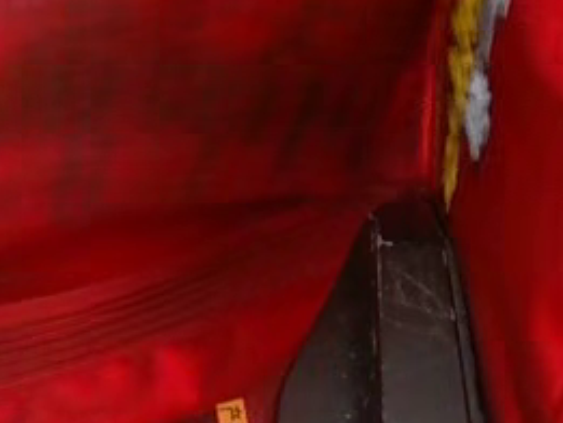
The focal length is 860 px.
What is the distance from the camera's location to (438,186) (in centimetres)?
8.0

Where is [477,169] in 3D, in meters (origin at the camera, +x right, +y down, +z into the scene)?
(0.018, -0.004, 0.075)

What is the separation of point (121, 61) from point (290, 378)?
0.102ft

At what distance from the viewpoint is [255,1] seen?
0.075 m

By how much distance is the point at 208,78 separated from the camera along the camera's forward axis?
0.079m

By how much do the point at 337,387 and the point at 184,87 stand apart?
0.031m

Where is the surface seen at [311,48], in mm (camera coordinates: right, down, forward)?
(3, -15, 81)

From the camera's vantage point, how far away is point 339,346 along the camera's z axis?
7.4 centimetres

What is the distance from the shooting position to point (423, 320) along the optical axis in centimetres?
7.0

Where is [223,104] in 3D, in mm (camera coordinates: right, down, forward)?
(-5, -10, 83)

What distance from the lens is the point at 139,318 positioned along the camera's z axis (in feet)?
0.339

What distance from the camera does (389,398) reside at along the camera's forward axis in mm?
66

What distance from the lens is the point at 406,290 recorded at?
7.2 centimetres

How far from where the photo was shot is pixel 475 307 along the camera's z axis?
0.071 meters
